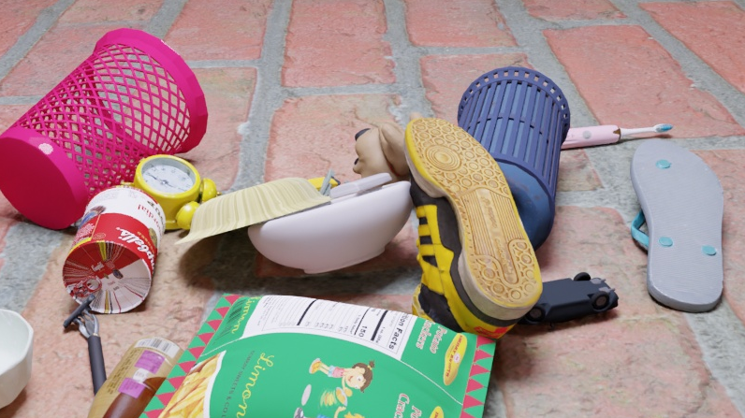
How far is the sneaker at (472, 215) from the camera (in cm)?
82.4
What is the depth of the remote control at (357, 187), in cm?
92.4
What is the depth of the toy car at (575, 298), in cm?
83.0
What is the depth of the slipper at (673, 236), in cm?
94.1
